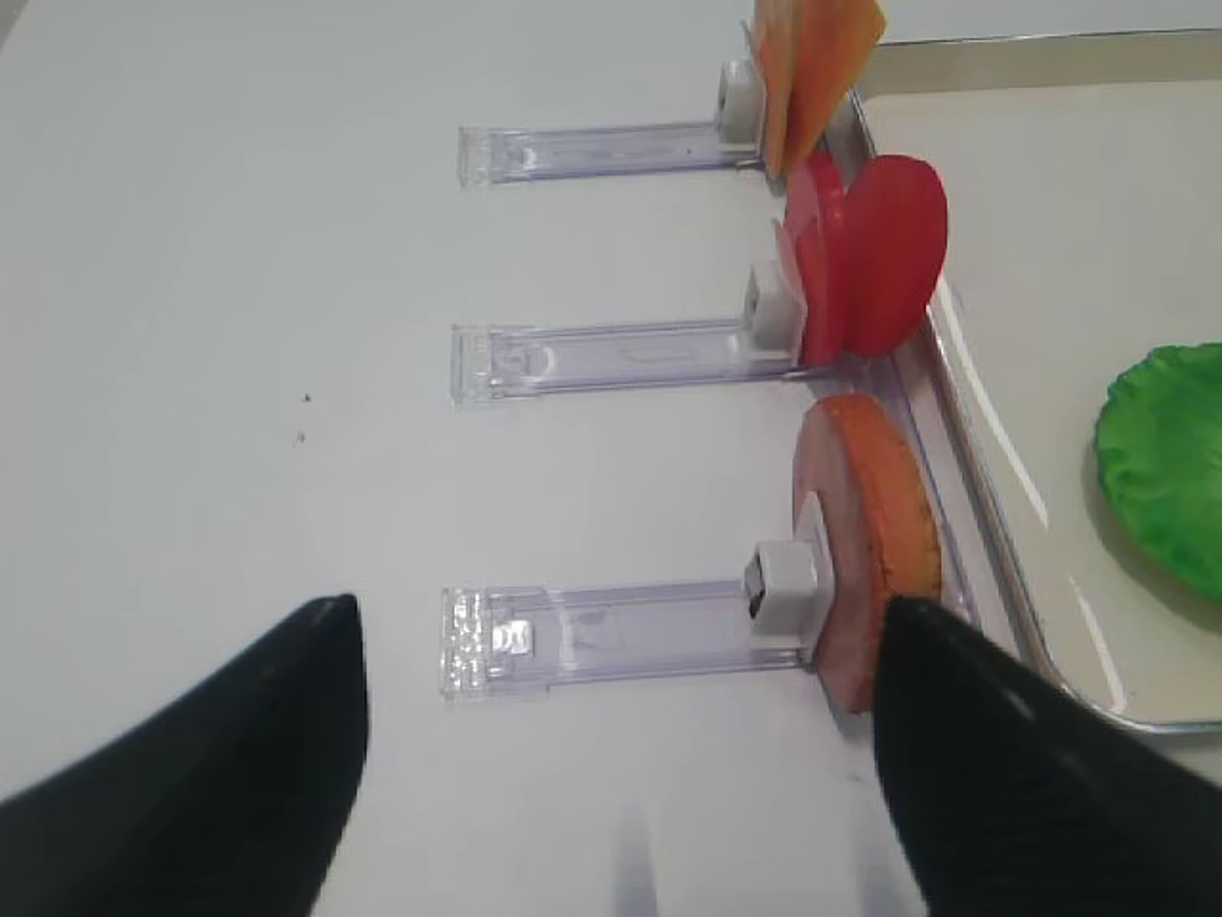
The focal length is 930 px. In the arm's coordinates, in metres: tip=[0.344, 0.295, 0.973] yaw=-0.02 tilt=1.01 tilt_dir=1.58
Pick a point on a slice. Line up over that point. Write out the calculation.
Slice: at (854, 459)
Spot straight below the gripper: (652, 906)
Offset right in the image ≈ 0.062 m
Offset up in the image ≈ 0.095 m
Image right, in the arm's axes = (cos(yaw), sin(yaw)) = (cos(-0.02), sin(-0.02)) = (1.000, -0.020)
Image up, in the arm's axes = (-sin(yaw), cos(yaw)) = (0.020, 1.000)
Move = offset right * image right + offset up * image up = 0.062 * (1.000, -0.020) + 0.095 * (0.020, 1.000) = (0.064, 0.094) m
Goal = tip + move = (0.344, 0.295) + (0.064, 0.094) = (0.408, 0.389) m
Distance to move = sqrt(0.064^2 + 0.094^2) = 0.114 m
Lined up before moving (within 0.02 m)? 0.114 >= 0.02, so no
